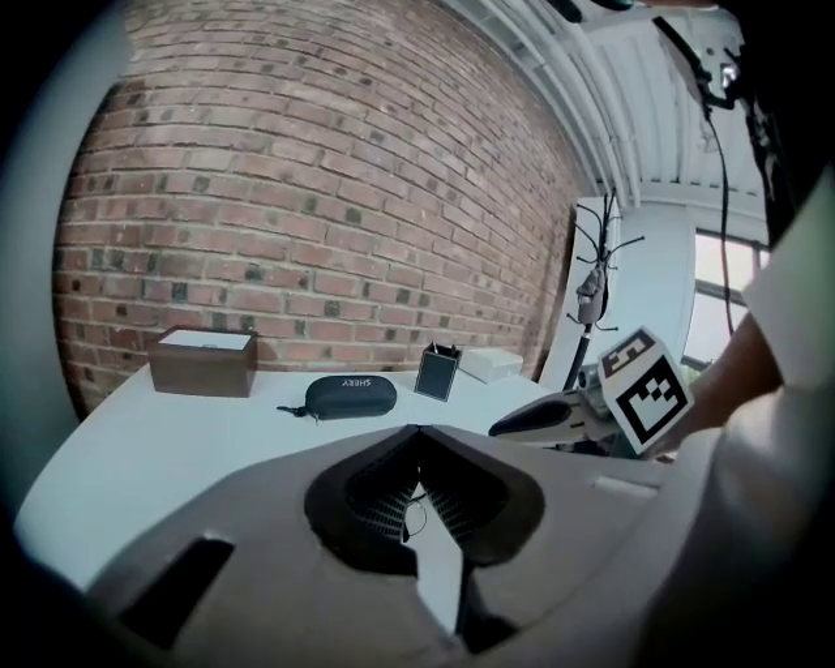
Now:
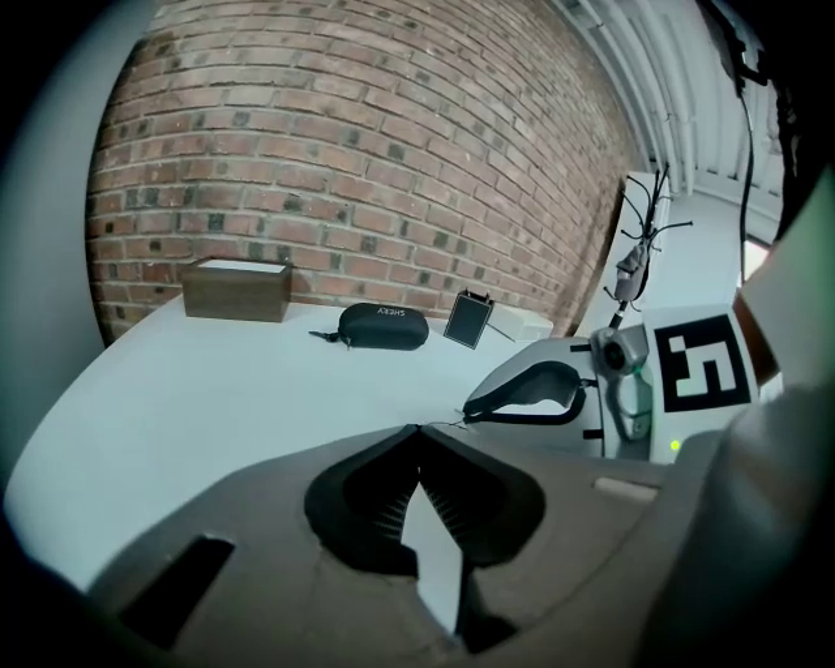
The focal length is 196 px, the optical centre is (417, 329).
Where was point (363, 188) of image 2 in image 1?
[322, 254]
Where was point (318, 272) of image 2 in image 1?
[284, 339]
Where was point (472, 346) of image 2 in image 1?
[444, 398]
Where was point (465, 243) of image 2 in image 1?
[427, 296]
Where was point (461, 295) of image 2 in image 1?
[427, 351]
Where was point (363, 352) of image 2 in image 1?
[332, 423]
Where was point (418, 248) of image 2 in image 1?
[381, 307]
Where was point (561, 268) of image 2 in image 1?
[523, 301]
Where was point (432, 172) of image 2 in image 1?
[389, 233]
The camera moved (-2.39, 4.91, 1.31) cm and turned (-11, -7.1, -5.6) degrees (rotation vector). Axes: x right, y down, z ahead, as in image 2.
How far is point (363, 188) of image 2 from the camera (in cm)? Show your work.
Same point in image 1: (322, 254)
Lens distortion: too large to triangulate
Depth by eye ~ 38.4 cm
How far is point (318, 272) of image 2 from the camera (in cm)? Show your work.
Same point in image 1: (284, 339)
Lens distortion: too large to triangulate
Depth by eye ~ 43.2 cm
